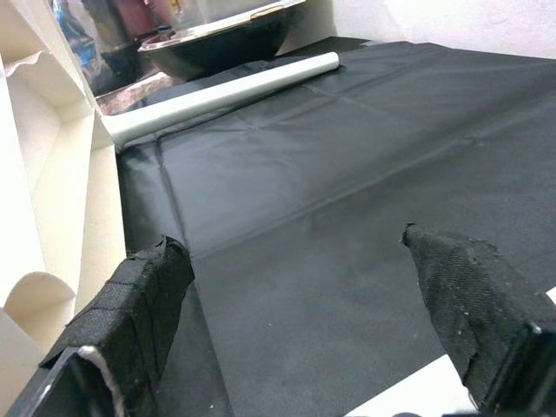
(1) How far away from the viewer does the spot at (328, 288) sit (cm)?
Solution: It's 24.7 cm away.
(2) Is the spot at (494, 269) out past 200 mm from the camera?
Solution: No.
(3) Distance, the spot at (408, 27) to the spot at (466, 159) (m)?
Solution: 0.499 m or so.
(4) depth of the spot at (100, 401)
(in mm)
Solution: About 64 mm.
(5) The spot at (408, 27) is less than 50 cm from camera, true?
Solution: No.
